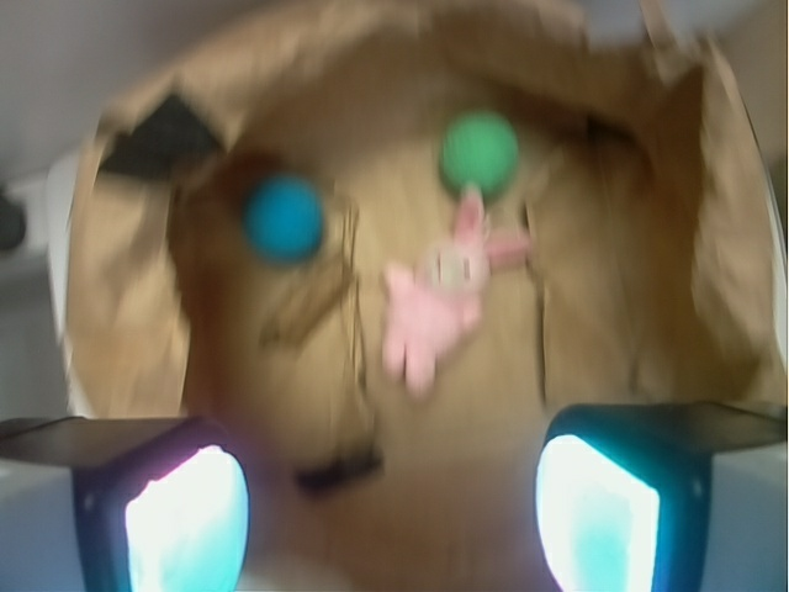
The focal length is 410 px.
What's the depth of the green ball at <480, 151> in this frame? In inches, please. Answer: 7.7
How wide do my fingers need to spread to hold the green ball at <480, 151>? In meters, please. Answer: 0.039
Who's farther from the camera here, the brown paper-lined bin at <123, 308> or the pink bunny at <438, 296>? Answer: pink bunny
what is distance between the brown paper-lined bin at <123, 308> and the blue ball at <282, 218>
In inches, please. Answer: 3.3
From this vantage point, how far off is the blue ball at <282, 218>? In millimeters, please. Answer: 188
